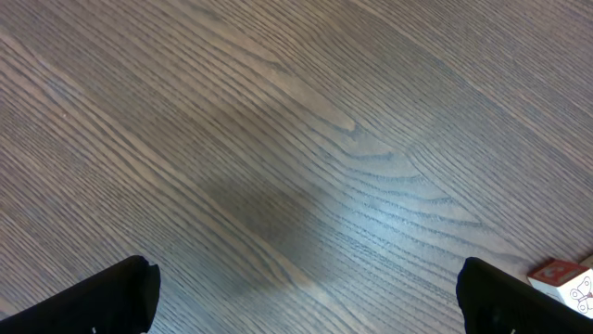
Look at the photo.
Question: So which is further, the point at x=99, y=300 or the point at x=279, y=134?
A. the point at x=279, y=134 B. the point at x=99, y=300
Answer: A

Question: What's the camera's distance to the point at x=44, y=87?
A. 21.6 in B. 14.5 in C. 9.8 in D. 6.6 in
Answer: C

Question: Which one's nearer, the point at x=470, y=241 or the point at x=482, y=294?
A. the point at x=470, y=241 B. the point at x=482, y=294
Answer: B

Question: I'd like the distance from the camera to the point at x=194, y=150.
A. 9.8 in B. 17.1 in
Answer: A

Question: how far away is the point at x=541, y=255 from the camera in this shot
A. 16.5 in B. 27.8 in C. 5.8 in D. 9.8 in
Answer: D

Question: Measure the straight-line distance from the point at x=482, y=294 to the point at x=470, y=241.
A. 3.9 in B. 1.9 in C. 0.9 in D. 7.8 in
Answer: D

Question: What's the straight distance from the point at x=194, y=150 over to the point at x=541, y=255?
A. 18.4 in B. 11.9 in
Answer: B

